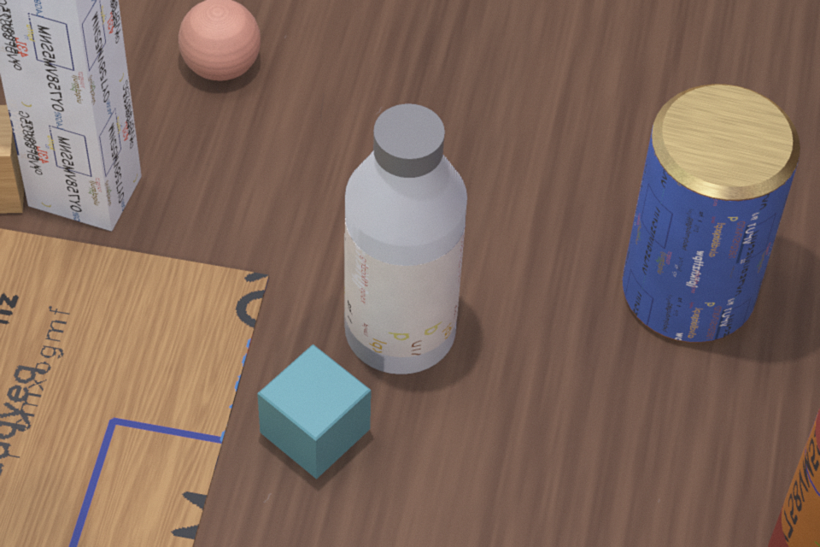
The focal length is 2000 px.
Under 42cm from the camera, the can near (708, 211)? Yes or no?
Answer: no
How much more depth does the ball near (219, 39) have than the bottle near (404, 244), in centimeters? Digits only.
Answer: 15.4
What is the depth value of the cube near (314, 411), in centimeters? Digits only.
Answer: 89.8
What is the depth value of the spot at pixel (780, 102), in centimeters? Digits only.
Answer: 105.8
I'm trying to tell which is farther from the camera, the spot at pixel (633, 141) or the spot at pixel (374, 150).
Answer: spot at pixel (633, 141)
What distance is there between the can near (708, 211) and the spot at pixel (780, 102), in centimeters? Digits only.
Answer: 20.0
Give the depth of the spot at pixel (129, 36) relative to the camera. Measure in centimeters. Digits only.
Answer: 107.2
